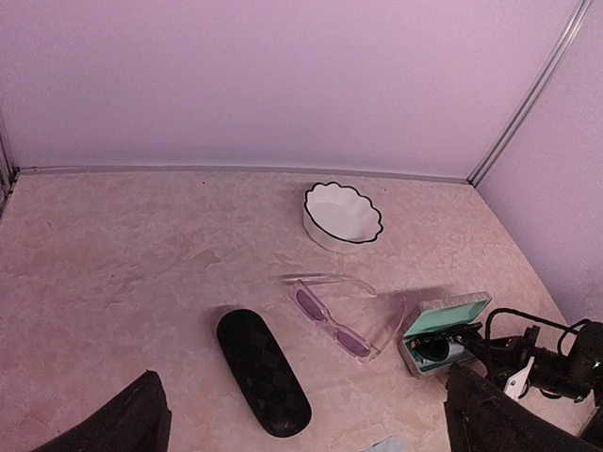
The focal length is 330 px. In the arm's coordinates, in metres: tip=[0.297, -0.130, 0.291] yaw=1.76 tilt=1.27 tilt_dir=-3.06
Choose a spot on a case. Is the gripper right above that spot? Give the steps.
Case: pixel (431, 315)
Going straight down, the gripper lands: below the image
Error right in the image ≈ 0.249 m
Error up in the image ≈ 0.176 m
Image right, in the arm's axes = (cos(yaw), sin(yaw)) = (cos(1.76), sin(1.76)) = (-0.188, 0.982)
Image up, in the arm's axes = (-sin(yaw), cos(yaw)) = (-0.982, -0.188)
Move = error right · image right + error up · image up = 0.249 · (-0.188, 0.982) + 0.176 · (-0.982, -0.188) = (-0.220, 0.211) m
Goal = tip + move = (0.297, -0.130) + (-0.220, 0.211) = (0.077, 0.081) m
Length of the move = √((-0.220)² + 0.211²) = 0.305 m
Lined up (within 0.02 m)? 0.305 ≥ 0.02, so no
